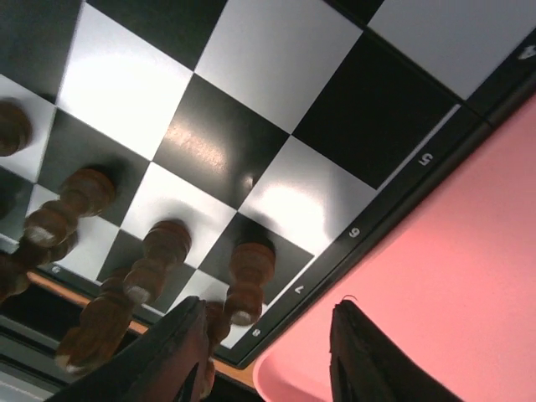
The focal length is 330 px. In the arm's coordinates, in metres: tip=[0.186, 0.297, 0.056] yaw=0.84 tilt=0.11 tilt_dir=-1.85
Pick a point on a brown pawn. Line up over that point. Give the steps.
Brown pawn: at (248, 280)
Going straight down, the gripper lands at: (277, 278)
Offset right in the image ≈ -0.008 m
Offset up in the image ≈ 0.003 m
Image right, in the arm's axes = (cos(yaw), sin(yaw)) = (cos(0.84), sin(0.84)) = (0.667, 0.745)
Image up, in the arm's axes = (-sin(yaw), cos(yaw)) = (-0.745, 0.667)
Move = offset right × image right + offset up × image up = -0.008 × (0.667, 0.745) + 0.003 × (-0.745, 0.667) = (-0.008, -0.004) m
New position = tip + move = (0.186, 0.297) + (-0.008, -0.004) = (0.178, 0.293) m
Distance to move = √((-0.008)² + (-0.004)²) = 0.009 m
Already lined up (within 0.02 m)? 0.009 < 0.02, so yes
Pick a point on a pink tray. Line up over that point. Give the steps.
Pink tray: at (452, 276)
Going straight down, the gripper lands at: (277, 278)
Offset right in the image ≈ 0.068 m
Offset up in the image ≈ -0.013 m
Image right, in the arm's axes = (cos(yaw), sin(yaw)) = (cos(0.84), sin(0.84)) = (0.667, 0.745)
Image up, in the arm's axes = (-sin(yaw), cos(yaw)) = (-0.745, 0.667)
Move = offset right × image right + offset up × image up = 0.068 × (0.667, 0.745) + (-0.013) × (-0.745, 0.667) = (0.055, 0.042) m
New position = tip + move = (0.186, 0.297) + (0.055, 0.042) = (0.241, 0.339) m
Distance to move = √(0.055² + 0.042²) = 0.069 m
Already lined up (within 0.02 m)? 0.069 ≥ 0.02, so no
